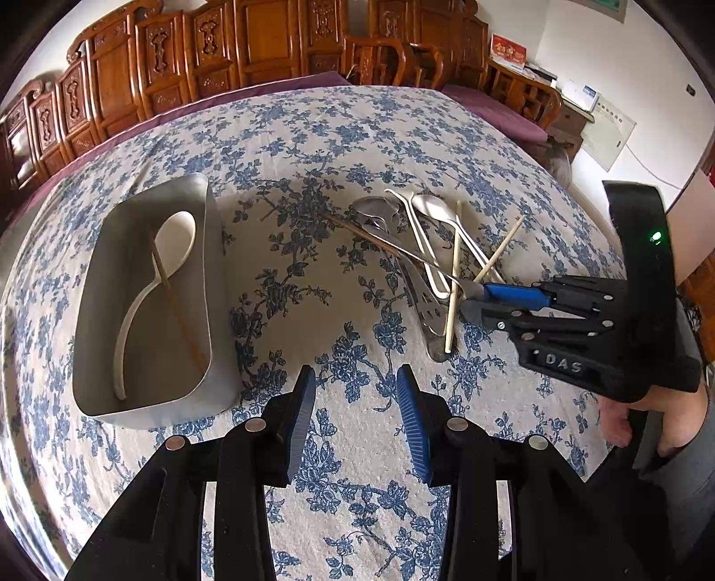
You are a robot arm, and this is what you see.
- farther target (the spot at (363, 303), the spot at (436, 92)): spot at (436, 92)
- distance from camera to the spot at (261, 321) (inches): 7.8
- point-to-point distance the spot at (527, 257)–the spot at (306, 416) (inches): 11.0
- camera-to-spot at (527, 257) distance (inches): 10.2
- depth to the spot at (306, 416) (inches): 3.8
